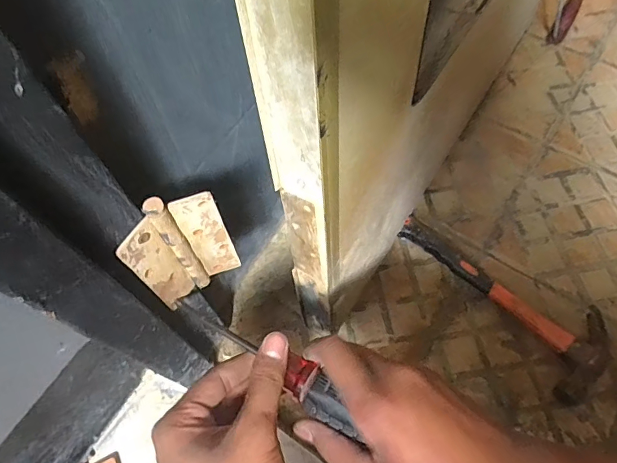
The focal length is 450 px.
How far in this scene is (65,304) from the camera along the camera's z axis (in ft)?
0.750

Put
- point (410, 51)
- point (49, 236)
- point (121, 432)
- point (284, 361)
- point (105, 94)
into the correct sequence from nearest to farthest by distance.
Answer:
point (49, 236)
point (105, 94)
point (410, 51)
point (284, 361)
point (121, 432)

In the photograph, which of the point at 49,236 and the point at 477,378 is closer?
the point at 49,236

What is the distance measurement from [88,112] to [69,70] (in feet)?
0.084

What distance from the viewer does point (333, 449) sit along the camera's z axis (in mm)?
288

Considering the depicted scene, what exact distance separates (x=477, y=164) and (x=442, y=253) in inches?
6.01

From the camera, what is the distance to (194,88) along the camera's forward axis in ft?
0.986

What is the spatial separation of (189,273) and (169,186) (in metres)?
0.071

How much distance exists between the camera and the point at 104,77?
0.233m

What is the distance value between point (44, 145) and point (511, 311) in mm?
487

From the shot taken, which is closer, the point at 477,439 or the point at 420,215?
the point at 477,439

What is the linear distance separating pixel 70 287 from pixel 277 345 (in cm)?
13.6

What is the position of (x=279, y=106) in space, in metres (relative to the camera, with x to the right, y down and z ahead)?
(-0.014, -0.061, 0.217)

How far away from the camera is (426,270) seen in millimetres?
546

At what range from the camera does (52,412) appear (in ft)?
1.190

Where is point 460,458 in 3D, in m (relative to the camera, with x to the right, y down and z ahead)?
(0.086, 0.127, 0.253)

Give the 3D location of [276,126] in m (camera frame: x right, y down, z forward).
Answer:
(-0.016, -0.054, 0.230)

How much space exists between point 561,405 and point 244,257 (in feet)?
1.229

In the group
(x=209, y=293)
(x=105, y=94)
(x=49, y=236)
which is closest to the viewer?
(x=49, y=236)

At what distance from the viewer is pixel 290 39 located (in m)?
0.179

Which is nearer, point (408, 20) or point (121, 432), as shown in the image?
point (408, 20)

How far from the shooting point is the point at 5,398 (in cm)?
30.8

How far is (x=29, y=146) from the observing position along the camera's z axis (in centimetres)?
18.2
